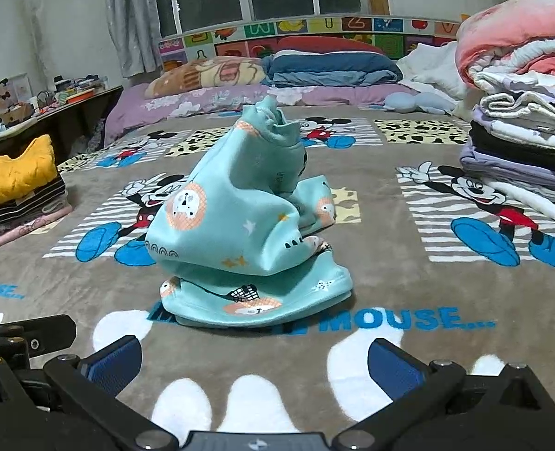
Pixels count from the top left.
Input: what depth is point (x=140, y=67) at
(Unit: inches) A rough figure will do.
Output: ~68 inches.
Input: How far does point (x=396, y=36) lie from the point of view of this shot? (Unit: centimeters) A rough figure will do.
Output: ~156 centimeters.
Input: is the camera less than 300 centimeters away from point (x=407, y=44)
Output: Yes.
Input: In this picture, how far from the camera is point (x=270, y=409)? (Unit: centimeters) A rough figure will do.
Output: ~25 centimeters.
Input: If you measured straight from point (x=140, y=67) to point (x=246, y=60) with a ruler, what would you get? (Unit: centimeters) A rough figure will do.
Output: ~69 centimeters.
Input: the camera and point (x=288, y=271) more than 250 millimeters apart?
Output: Yes.
